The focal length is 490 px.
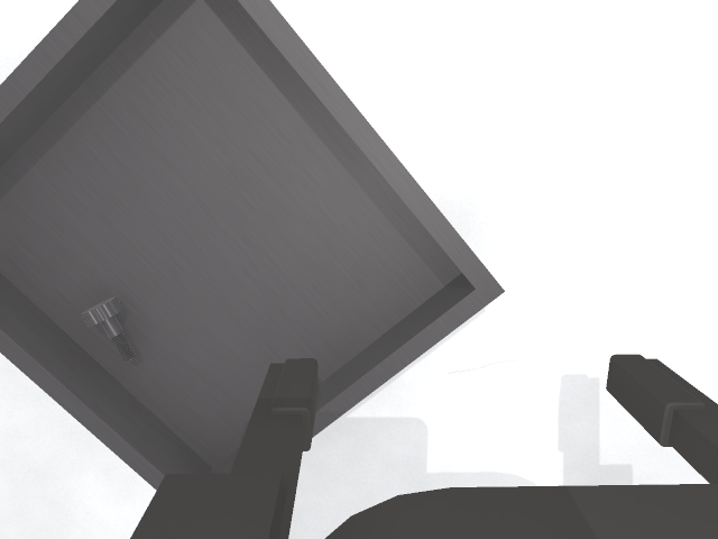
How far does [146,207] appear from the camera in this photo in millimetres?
165

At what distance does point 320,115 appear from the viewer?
0.515 ft

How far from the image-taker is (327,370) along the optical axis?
181mm

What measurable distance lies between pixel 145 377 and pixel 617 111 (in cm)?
18.7

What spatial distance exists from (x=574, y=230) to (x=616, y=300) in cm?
3.1

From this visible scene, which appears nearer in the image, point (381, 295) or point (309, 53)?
point (309, 53)

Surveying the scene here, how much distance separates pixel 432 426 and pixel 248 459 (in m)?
0.10

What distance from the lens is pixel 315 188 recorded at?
6.42 inches

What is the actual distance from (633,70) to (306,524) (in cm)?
20.5

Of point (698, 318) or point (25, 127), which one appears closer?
point (25, 127)

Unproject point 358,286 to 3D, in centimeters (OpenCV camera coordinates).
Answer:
(0.0, 0.6, 17.2)

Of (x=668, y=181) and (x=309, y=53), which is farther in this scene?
(x=668, y=181)

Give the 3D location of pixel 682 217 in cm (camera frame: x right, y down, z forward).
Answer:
(11.1, -1.8, 16.9)

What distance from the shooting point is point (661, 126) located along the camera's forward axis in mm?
161

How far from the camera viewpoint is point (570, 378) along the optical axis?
0.18 metres

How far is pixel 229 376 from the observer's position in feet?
0.59

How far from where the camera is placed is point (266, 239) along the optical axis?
168mm
